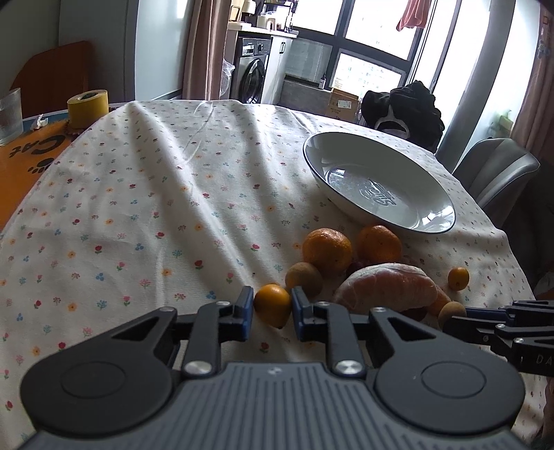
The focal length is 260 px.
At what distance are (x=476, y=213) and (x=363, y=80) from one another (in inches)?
105.37

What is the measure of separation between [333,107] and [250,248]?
246.5 cm

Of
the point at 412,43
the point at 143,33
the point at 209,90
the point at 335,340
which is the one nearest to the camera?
the point at 335,340

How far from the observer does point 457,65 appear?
1.121 m

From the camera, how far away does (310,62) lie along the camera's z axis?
2.419 m

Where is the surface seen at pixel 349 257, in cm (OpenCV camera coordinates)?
(5.9, 2.1, 19.2)

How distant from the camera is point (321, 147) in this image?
0.320 m

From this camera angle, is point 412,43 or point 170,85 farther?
point 412,43

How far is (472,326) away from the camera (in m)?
0.137

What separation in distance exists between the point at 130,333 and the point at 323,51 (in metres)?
3.046

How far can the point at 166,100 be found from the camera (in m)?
0.443

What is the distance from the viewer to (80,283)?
6.01 inches

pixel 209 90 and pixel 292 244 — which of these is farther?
pixel 209 90

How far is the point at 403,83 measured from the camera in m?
2.186

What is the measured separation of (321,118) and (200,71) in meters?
0.840

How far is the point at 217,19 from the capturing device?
892 mm

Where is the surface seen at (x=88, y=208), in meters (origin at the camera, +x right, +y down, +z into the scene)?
(-0.181, -0.022, 0.205)

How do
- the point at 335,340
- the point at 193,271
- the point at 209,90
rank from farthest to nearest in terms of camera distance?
the point at 209,90
the point at 193,271
the point at 335,340

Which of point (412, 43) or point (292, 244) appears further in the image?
point (412, 43)

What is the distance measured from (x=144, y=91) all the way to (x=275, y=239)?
3.075 ft

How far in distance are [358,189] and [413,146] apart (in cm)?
36.4

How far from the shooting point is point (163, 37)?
72.9 centimetres

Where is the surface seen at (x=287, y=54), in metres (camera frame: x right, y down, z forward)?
(0.159, -1.892, 2.299)
